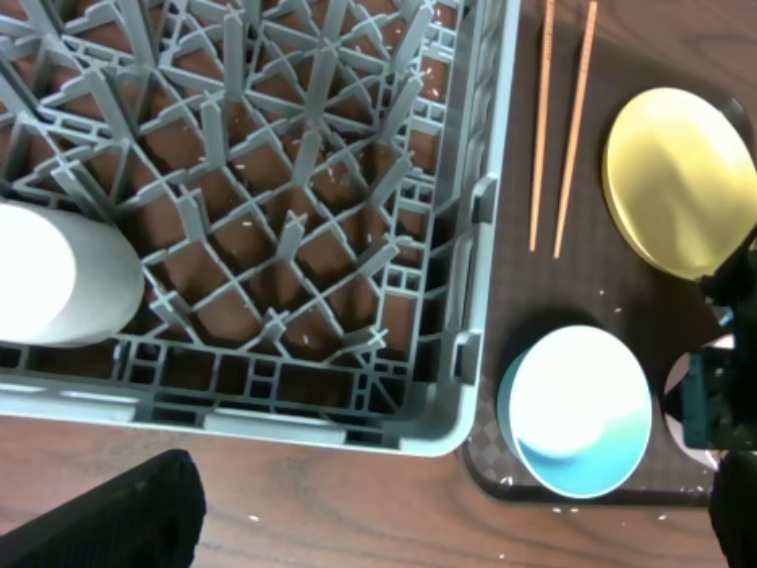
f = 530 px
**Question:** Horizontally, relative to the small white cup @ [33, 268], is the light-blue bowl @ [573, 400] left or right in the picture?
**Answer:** right

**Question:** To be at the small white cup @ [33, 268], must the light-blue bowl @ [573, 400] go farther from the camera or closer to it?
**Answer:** closer

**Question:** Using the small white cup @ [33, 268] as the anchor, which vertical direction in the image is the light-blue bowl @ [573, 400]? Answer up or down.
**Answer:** down

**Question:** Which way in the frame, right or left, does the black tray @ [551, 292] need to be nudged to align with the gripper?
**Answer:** left

